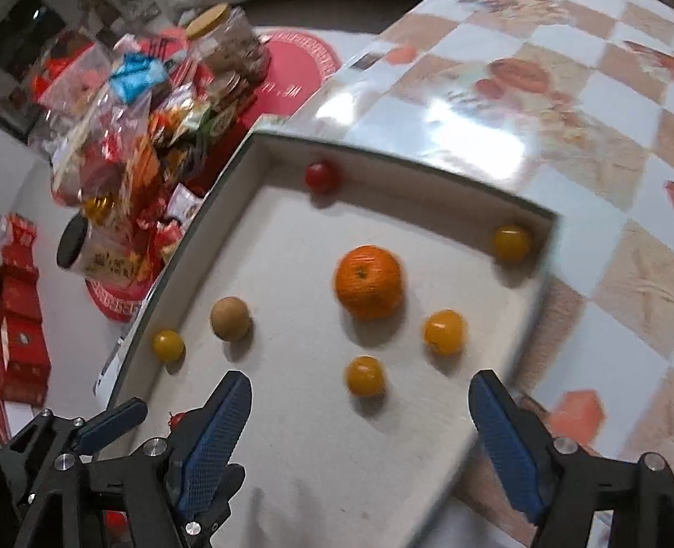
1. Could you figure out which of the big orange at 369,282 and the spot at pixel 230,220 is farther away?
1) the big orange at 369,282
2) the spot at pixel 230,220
2
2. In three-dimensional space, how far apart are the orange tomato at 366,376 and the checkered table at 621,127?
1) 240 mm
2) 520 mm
1
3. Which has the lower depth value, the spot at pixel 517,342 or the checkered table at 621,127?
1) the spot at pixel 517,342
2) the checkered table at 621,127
1
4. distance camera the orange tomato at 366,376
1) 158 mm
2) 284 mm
1
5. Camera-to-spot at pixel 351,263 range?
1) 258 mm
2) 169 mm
2
